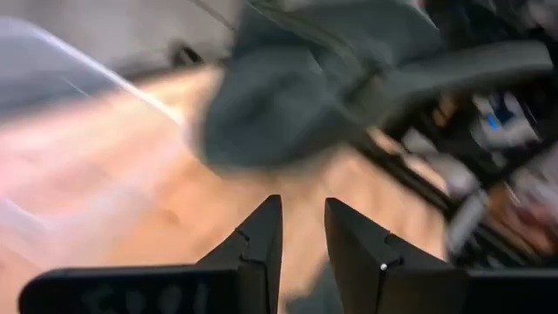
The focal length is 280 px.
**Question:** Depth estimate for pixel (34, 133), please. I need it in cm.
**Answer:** 39.9cm.

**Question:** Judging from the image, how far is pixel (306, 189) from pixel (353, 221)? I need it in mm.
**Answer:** 473mm.

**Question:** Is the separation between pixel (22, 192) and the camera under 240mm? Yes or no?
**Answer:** No.

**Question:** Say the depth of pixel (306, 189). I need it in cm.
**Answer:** 55.3cm.

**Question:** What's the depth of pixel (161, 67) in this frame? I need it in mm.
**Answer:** 629mm.

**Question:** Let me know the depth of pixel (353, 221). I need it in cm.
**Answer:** 8.3cm.

